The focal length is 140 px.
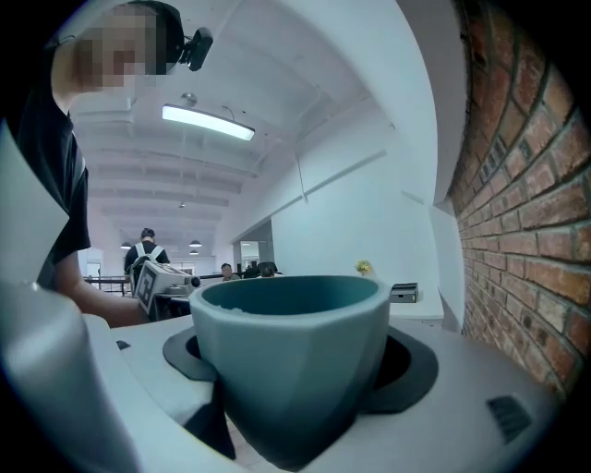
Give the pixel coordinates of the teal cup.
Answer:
[290,356]

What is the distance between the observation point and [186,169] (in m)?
2.822

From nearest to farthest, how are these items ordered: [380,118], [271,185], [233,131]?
[380,118] → [233,131] → [271,185]

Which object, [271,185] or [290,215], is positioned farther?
[271,185]

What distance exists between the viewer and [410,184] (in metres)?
1.004

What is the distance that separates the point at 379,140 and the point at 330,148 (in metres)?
0.680

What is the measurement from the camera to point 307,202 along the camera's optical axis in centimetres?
206.8

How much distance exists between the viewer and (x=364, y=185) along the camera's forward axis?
1408 mm

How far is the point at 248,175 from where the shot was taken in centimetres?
323.9

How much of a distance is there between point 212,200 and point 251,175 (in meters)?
2.074

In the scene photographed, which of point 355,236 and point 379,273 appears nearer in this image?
point 379,273

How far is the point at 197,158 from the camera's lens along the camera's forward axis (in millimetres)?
2267

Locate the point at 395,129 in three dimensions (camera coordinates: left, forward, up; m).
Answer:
(-1.029, 1.038, 1.117)

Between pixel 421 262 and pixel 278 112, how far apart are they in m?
2.620

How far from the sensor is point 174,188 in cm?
320.8

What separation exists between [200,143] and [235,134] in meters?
1.395

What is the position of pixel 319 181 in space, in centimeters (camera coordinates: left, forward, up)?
(-32.8, 181.8, 77.3)

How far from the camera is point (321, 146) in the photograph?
178.7 centimetres
